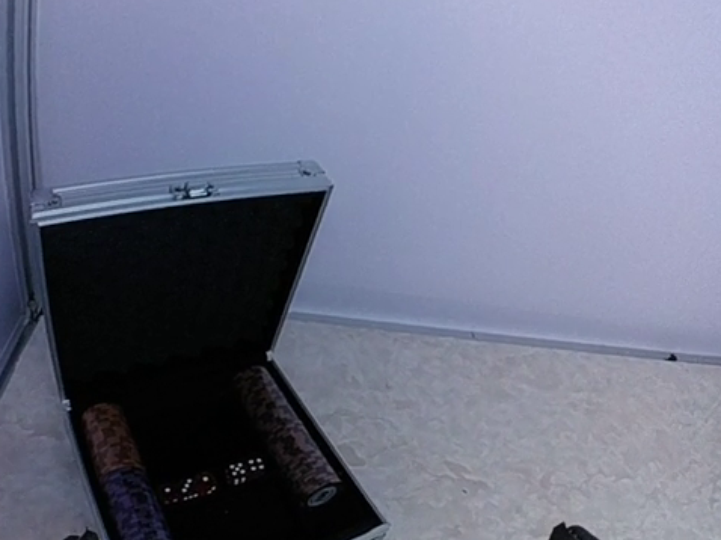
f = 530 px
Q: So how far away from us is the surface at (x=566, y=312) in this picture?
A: I'd say 702 millimeters.
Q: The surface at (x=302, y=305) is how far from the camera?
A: Its depth is about 639 millimeters.
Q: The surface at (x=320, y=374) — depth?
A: The surface at (x=320, y=374) sits about 550 millimeters away.
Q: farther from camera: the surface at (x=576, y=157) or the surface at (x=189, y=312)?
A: The surface at (x=576, y=157) is deeper.
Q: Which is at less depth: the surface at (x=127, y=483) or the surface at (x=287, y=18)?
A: The surface at (x=127, y=483).
